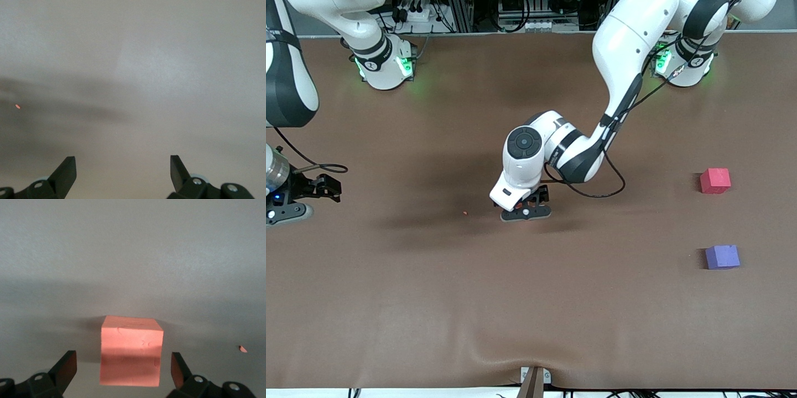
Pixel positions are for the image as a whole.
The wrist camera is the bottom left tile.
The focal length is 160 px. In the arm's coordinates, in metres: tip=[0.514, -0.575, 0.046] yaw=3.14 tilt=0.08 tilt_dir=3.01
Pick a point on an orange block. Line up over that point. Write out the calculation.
Orange block: pixel (131, 353)
Spot straight below the gripper: (124, 361)
Error right in the picture ≈ 0.007 m
Error up in the picture ≈ 0.015 m
Picture right, in the arm's axes = (cos(yaw), sin(yaw)) = (cos(3.14), sin(3.14)) = (-1.000, 0.002)
Picture up, in the arm's axes = (-sin(yaw), cos(yaw)) = (-0.002, -1.000)
Move = error right × picture right + error up × picture up = 0.007 × (-1.000, 0.002) + 0.015 × (-0.002, -1.000) = (-0.007, -0.015) m
Target = tip + move = (0.514, -0.575) + (-0.007, -0.015) = (0.507, -0.590) m
Distance to move = √((-0.007)² + (-0.015)²) = 0.017 m
Lined up before the move (within 0.02 m)? 0.017 < 0.02, so yes
